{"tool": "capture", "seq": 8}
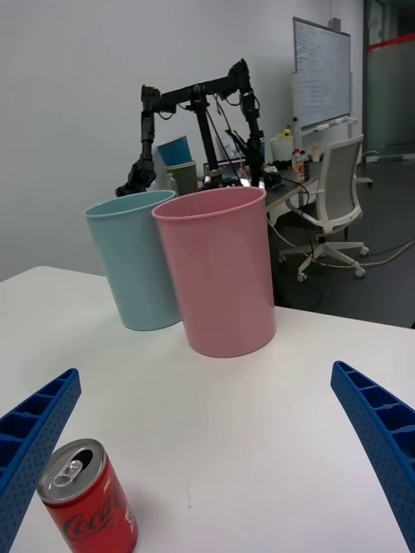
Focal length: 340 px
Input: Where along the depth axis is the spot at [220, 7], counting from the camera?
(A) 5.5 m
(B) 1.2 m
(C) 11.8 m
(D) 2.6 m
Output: (D)
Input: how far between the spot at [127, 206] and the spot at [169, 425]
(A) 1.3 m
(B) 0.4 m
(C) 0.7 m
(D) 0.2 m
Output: (B)
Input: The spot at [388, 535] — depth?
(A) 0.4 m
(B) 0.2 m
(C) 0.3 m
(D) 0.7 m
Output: (C)
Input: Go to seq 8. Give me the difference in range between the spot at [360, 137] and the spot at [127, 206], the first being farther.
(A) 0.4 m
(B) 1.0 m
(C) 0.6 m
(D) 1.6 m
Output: (D)
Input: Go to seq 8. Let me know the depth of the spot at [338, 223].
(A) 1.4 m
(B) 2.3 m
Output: (B)
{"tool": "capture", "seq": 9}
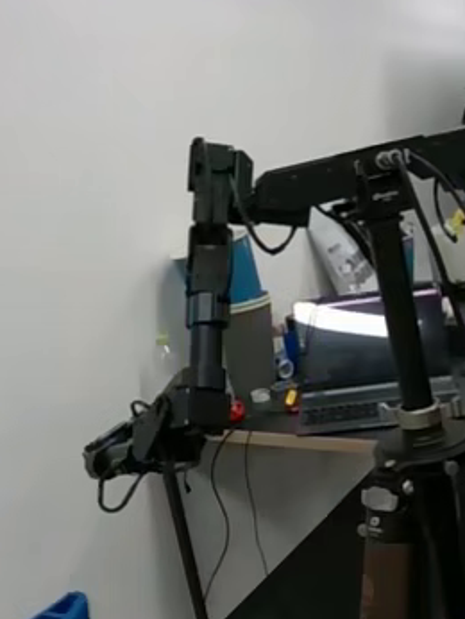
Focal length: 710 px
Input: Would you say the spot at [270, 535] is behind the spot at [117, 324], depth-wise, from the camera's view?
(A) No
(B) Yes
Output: (B)
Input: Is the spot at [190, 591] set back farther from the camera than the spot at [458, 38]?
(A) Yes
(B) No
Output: (B)
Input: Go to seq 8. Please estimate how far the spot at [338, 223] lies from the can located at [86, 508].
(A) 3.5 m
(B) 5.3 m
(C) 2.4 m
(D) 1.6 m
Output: (C)
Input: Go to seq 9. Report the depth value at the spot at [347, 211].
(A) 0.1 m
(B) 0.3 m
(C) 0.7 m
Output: (C)
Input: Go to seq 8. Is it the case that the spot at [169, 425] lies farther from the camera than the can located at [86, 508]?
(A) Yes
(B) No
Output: (A)
